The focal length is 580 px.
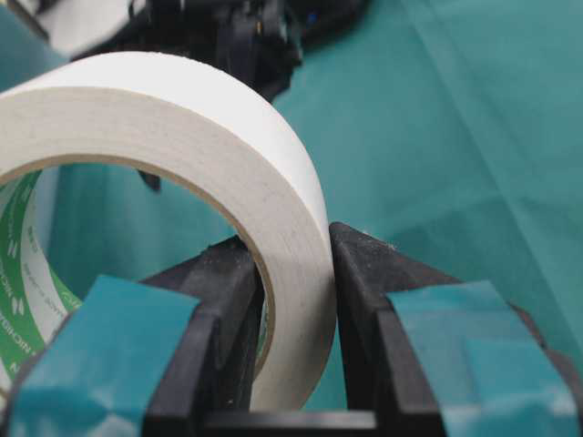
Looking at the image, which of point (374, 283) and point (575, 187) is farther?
point (575, 187)

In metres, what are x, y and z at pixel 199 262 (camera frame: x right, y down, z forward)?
(-0.016, 0.009, 0.112)

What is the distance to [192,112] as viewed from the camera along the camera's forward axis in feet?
0.366

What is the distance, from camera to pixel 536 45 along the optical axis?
0.540 m

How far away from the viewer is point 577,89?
1.605 ft

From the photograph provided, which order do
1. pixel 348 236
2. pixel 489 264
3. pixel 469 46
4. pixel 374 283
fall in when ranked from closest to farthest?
pixel 374 283 → pixel 348 236 → pixel 489 264 → pixel 469 46

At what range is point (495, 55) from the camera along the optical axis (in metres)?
0.555

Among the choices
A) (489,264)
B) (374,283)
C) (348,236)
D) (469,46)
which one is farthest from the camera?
(469,46)

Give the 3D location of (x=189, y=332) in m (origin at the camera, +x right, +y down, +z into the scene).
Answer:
(-0.013, 0.016, 0.080)

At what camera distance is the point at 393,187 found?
1.687 ft

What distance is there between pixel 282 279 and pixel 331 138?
46.9cm

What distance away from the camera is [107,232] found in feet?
2.130

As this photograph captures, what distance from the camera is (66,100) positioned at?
11.0 cm

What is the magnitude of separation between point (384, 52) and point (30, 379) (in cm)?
61.0

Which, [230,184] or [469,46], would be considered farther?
[469,46]

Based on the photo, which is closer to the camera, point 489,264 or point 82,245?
point 489,264

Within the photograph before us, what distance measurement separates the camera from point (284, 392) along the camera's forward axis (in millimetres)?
144

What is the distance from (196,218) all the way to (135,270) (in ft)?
0.266

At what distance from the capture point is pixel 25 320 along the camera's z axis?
16.4 centimetres

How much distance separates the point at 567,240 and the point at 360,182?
0.607 ft

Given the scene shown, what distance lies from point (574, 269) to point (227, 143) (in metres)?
0.358

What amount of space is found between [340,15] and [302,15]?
4.7 centimetres

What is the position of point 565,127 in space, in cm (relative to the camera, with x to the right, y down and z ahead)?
(23.3, -7.1, 47.3)
